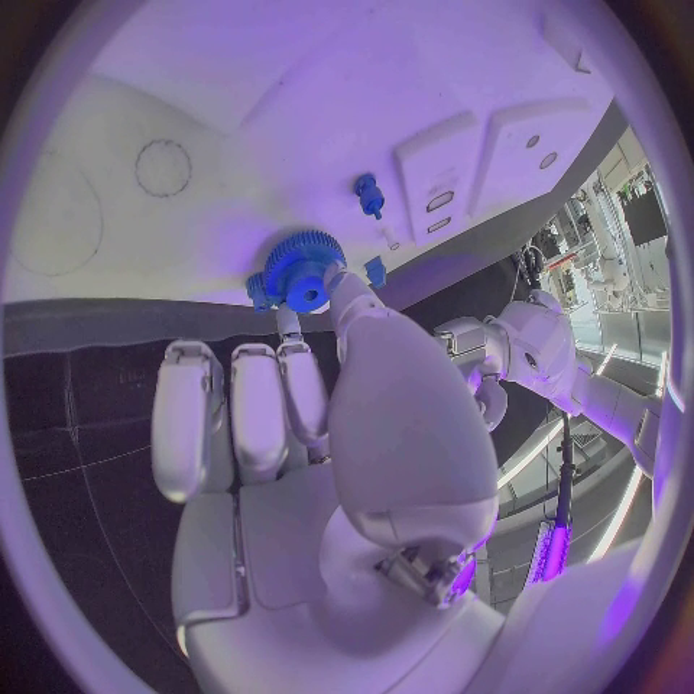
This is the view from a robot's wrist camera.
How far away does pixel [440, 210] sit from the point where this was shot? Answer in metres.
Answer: ~0.145 metres
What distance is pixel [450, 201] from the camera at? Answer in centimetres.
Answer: ~13.6 centimetres
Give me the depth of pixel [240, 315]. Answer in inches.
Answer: ~8.3 inches
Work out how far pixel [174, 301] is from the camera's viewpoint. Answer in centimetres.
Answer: ~12.5 centimetres
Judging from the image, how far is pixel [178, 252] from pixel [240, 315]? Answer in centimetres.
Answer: ~12.6 centimetres
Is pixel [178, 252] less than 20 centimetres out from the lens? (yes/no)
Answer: yes
